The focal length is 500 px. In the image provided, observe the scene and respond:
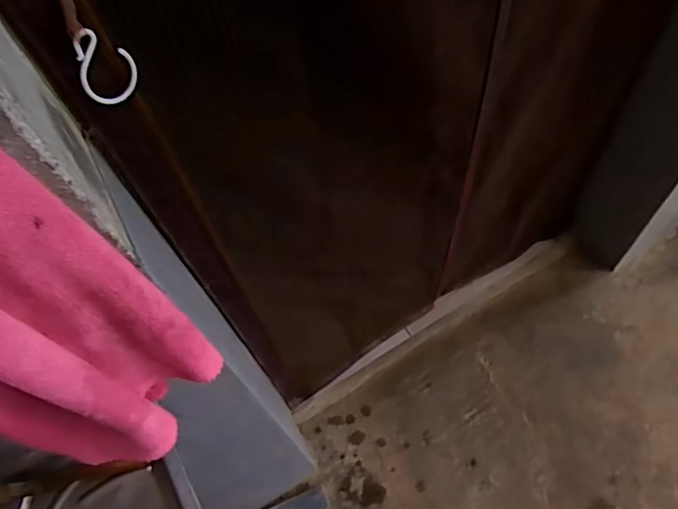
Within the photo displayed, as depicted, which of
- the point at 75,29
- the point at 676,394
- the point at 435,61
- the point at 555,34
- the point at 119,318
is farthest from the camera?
the point at 676,394

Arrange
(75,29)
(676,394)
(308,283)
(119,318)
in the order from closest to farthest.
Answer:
(119,318), (75,29), (308,283), (676,394)

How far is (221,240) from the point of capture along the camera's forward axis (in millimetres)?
659

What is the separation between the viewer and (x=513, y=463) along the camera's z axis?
1222 millimetres

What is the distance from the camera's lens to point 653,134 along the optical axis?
1.074 metres

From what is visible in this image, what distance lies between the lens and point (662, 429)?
1.232 m

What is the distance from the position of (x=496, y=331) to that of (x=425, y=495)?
0.474 metres

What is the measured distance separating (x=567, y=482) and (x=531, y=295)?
485mm

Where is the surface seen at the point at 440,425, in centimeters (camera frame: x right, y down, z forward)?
(25.4, 42.9, 126.7)

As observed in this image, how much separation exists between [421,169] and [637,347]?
3.067 feet

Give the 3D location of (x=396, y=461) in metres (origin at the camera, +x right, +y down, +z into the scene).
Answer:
(0.141, 0.509, 1.242)

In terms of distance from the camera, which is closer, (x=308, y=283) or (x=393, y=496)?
(x=308, y=283)

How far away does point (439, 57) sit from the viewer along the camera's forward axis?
24.16 inches

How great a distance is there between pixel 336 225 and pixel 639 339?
101.0 centimetres

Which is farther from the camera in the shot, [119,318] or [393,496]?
[393,496]

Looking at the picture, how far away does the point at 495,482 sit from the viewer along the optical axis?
1.199 meters

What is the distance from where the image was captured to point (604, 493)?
117.7 cm

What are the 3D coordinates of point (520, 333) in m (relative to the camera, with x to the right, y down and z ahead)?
(0.505, 0.221, 1.405)

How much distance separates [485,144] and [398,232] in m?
0.227

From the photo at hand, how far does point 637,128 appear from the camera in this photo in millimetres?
1084

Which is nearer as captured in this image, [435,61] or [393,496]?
[435,61]

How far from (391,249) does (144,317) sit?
0.743m

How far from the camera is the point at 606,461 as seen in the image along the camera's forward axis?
1210 mm
